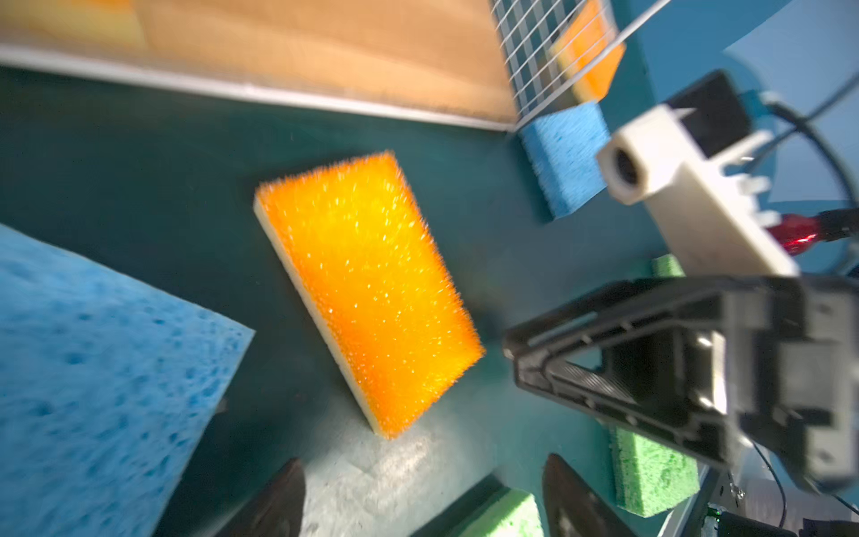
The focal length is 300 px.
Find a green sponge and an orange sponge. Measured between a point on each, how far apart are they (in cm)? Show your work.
Green sponge: at (508, 515), depth ≈ 16.4 cm
Orange sponge: at (341, 220), depth ≈ 13.4 cm
Offset in the image plane ≈ 16.5 cm
Depth offset = 16.4 − 13.4 = 3.0 cm
Total distance = √(offset in the image plane² + depth offset²) = √(16.5² + 3.0²) = 16.8 cm
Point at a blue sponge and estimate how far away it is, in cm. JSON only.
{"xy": [565, 137], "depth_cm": 26.1}
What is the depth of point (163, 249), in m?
0.117
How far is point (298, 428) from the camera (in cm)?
13.3
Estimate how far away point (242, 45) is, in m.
0.128
